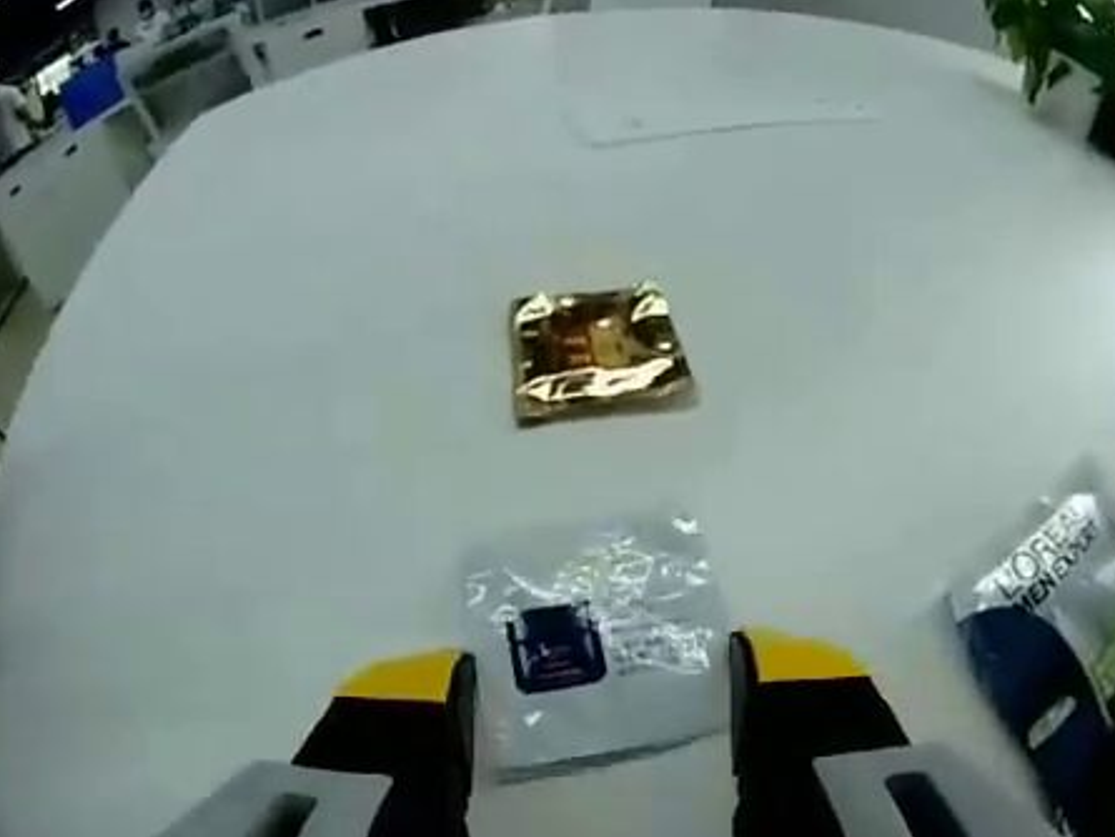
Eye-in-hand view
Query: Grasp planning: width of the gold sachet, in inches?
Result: About 2.5 inches.
